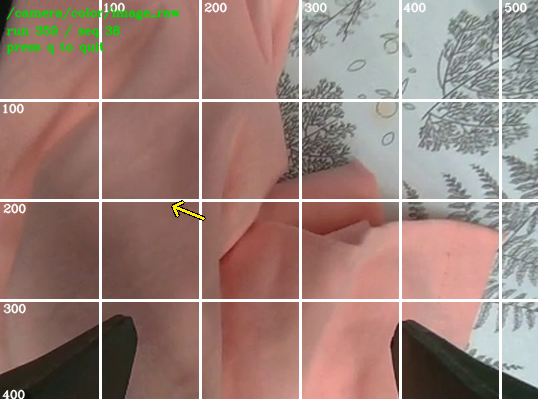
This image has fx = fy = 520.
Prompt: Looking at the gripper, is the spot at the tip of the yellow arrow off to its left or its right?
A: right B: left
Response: B: left

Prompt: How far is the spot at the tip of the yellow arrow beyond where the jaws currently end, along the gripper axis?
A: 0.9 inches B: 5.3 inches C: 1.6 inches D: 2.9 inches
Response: C: 1.6 inches

